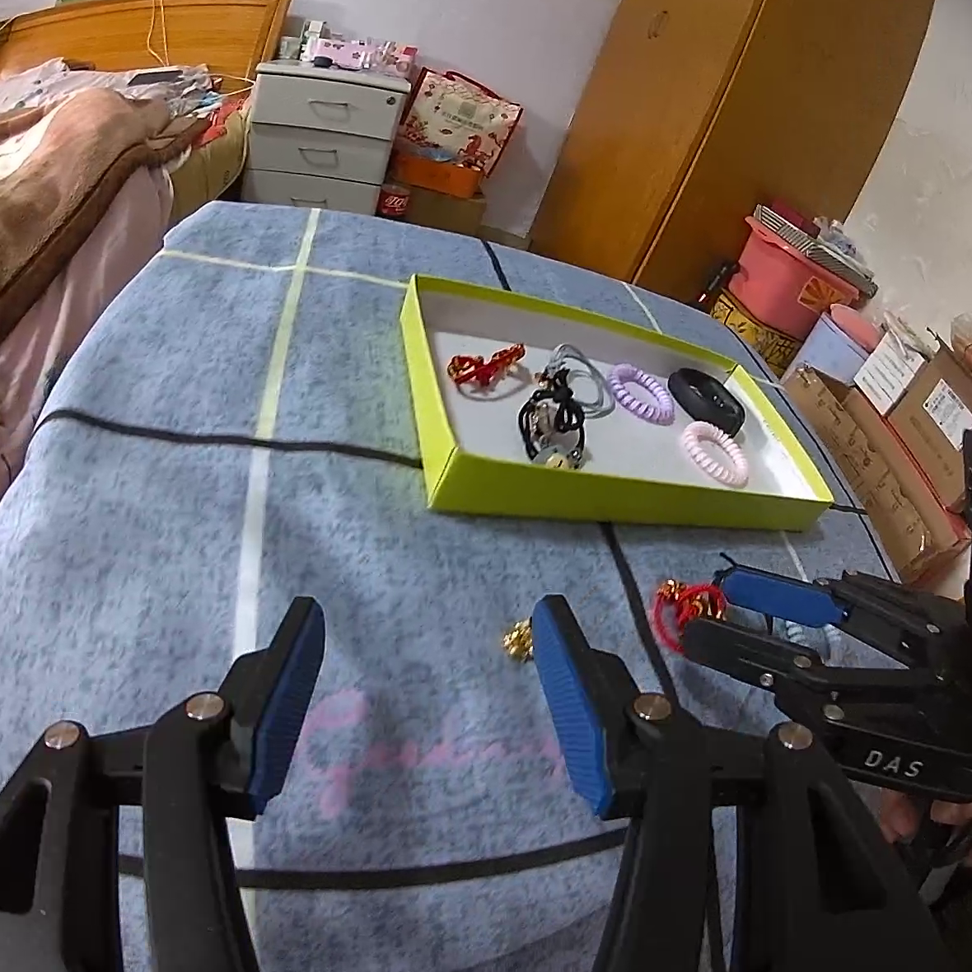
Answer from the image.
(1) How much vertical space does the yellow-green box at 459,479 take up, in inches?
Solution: Its top is 1.3 inches up.
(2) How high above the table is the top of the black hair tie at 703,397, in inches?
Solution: Its top is 0.9 inches up.
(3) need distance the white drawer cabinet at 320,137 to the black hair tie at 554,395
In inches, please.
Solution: Straight line: 48.3 inches.
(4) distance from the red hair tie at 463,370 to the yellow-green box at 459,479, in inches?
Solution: ~3.6 inches
